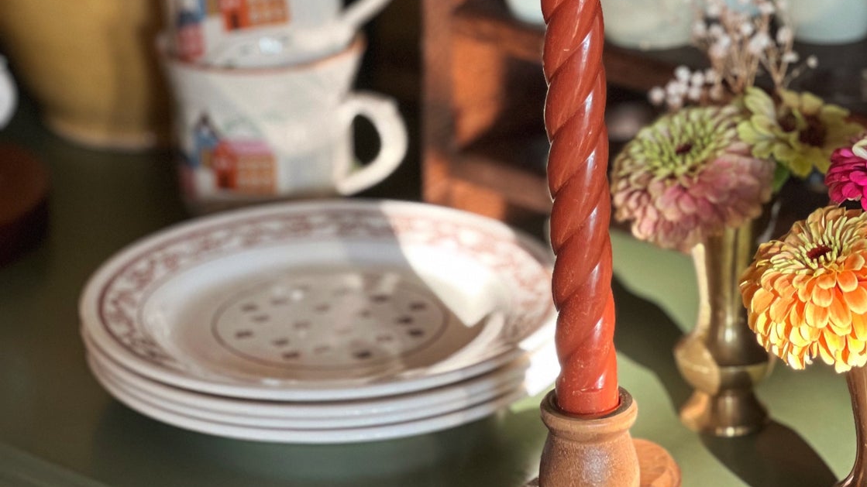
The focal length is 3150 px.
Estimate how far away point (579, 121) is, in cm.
105.6
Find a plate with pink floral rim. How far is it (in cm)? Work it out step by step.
Location: (341, 409)
Opposite edges: (112, 392), (551, 382)
Span in the image = √((551 - 112)² + (392 - 382)²) = 439 px
Physical span ≈ 16.3 cm
Depth = focal length × physical span / span in the image = 3150 × 16.3 / 439 = 117.0 cm
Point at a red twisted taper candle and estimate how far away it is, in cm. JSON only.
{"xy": [575, 57], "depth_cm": 105.3}
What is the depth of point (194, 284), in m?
1.279
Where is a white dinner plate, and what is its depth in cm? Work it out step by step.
Location: (321, 300)
Opposite edges: (80, 314), (549, 292)
Span in the image = √((549 - 80)² + (314 - 292)²) = 470 px
Physical span ≈ 19.0 cm
Depth = focal length × physical span / span in the image = 3150 × 19.0 / 470 = 127.3 cm
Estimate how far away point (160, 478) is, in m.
1.169
